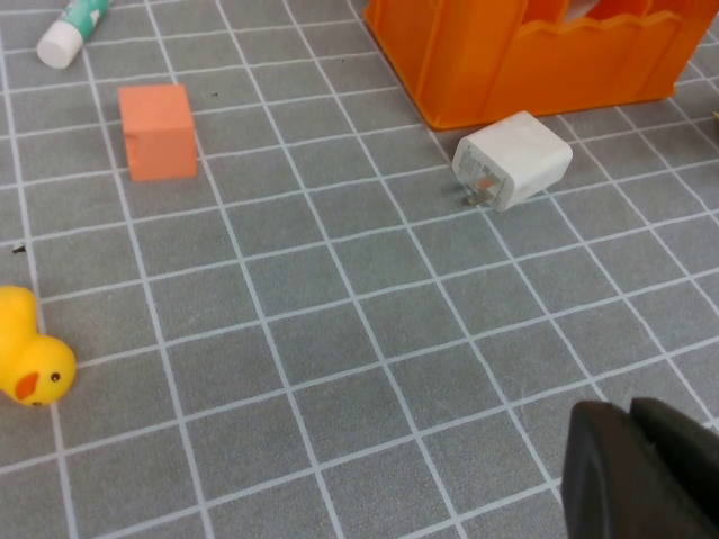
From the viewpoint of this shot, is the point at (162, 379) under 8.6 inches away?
no
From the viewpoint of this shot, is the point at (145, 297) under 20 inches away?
yes
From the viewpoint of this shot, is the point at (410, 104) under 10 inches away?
no
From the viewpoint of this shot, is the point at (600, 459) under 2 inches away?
no
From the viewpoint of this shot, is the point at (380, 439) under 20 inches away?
yes
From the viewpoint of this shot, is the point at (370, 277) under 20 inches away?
yes
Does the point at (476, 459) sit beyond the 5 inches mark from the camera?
yes
